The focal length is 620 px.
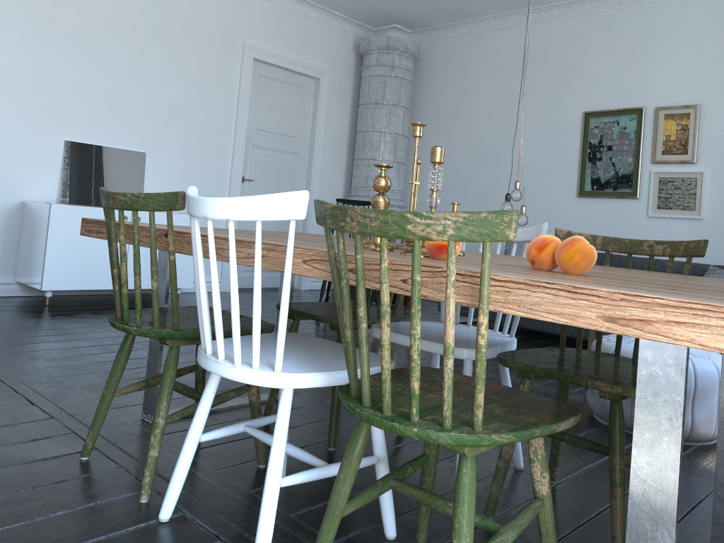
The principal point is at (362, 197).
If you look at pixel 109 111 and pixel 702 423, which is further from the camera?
pixel 109 111

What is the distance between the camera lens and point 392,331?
204 cm

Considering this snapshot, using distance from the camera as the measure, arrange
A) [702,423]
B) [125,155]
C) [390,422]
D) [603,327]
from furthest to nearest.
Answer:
[125,155]
[702,423]
[390,422]
[603,327]

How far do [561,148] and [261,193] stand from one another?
3046 millimetres

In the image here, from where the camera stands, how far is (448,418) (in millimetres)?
1071

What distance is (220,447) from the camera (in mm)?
2075

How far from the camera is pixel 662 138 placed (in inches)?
213

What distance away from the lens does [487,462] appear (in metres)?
2.15

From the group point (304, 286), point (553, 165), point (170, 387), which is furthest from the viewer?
point (304, 286)

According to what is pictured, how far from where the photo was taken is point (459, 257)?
71.3 inches

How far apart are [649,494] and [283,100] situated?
5.94 metres

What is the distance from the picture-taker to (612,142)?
18.7 ft

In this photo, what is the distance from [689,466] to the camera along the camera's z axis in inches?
90.2

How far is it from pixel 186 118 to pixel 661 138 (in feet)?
13.9

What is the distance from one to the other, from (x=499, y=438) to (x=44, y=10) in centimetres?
500

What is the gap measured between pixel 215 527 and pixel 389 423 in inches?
29.2

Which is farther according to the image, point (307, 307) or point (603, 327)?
point (307, 307)

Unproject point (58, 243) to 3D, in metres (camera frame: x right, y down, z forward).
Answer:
(-2.16, 0.33, 4.43)

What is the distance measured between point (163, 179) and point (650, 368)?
5.08 m

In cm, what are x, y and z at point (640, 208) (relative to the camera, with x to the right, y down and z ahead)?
(246, 10, 549)

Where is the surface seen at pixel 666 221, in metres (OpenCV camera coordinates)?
(2.61, 0.21, 5.33)

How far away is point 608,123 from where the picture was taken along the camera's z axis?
18.9 ft

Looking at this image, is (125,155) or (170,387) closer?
(170,387)
